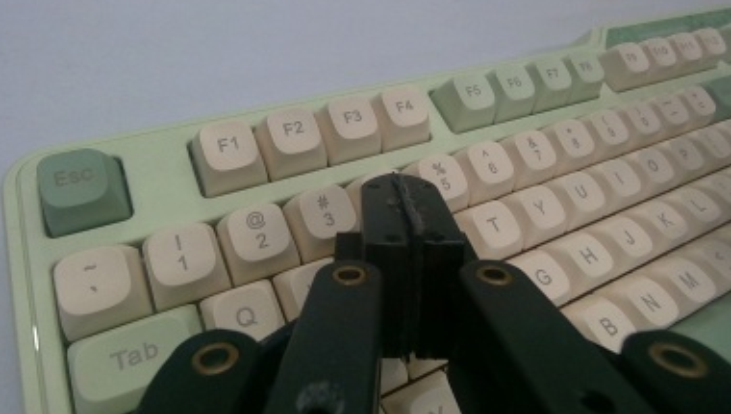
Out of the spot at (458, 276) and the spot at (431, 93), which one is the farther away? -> The spot at (431, 93).
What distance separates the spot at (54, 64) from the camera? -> About 163 mm.
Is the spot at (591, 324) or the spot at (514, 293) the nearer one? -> The spot at (514, 293).
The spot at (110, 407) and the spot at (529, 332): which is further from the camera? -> The spot at (110, 407).
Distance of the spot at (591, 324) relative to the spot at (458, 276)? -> About 65 mm.
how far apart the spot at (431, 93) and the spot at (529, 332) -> About 110 mm.
